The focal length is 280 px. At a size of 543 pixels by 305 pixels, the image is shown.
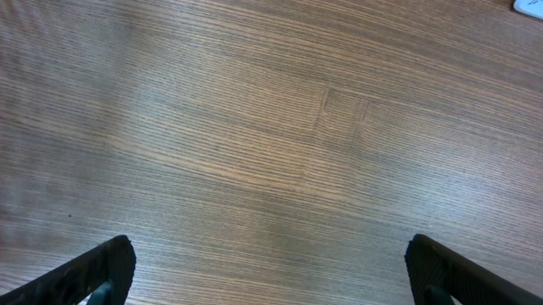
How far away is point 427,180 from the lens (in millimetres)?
254

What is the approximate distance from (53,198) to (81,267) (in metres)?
0.200

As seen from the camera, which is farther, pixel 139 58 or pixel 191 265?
pixel 191 265

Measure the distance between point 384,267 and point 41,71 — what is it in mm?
337

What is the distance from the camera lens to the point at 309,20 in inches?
8.92

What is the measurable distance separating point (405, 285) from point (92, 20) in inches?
14.07

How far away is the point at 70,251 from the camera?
0.753 feet

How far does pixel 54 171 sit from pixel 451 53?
0.352 meters

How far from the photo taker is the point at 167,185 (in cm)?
23.1

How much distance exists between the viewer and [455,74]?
24.4 centimetres

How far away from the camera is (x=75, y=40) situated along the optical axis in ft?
0.693

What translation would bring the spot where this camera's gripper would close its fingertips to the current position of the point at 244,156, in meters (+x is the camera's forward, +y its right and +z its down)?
(0.139, -0.022, -0.031)

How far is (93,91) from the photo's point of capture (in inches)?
8.53

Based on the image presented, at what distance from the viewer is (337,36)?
230 millimetres

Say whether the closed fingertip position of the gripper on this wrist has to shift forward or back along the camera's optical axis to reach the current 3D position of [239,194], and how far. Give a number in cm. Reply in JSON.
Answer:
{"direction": "forward", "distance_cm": 14.3}

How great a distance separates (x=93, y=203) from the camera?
0.227m

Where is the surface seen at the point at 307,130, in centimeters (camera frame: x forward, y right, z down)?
(23.7, 3.0, -1.9)

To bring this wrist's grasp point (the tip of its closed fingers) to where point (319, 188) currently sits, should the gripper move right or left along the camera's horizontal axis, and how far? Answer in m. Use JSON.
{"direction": "right", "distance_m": 0.043}

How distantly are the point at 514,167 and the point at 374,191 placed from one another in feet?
0.465

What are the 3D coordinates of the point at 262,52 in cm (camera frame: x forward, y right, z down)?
(22.6, -0.8, -8.3)

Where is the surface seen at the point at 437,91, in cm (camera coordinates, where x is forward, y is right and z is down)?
(24.5, 14.8, -5.6)

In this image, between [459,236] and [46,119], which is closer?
[46,119]

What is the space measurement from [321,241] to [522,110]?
22.4 centimetres

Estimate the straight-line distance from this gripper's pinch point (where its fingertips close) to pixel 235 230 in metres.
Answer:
0.153
